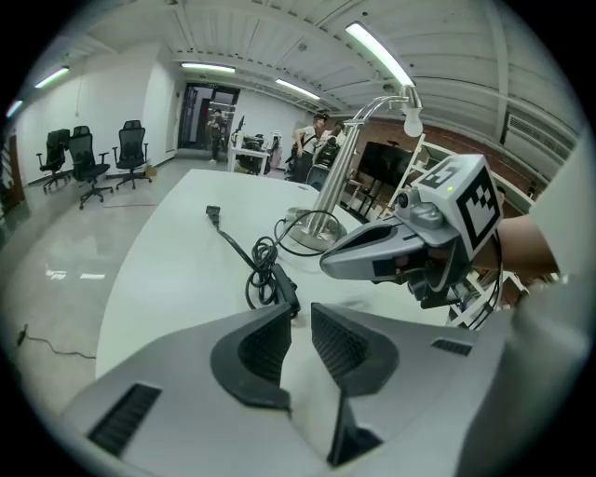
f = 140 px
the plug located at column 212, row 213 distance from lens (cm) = 24
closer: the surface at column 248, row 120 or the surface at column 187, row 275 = surface at column 187, row 275
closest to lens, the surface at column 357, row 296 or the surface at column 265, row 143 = surface at column 357, row 296
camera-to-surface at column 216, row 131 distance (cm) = 311
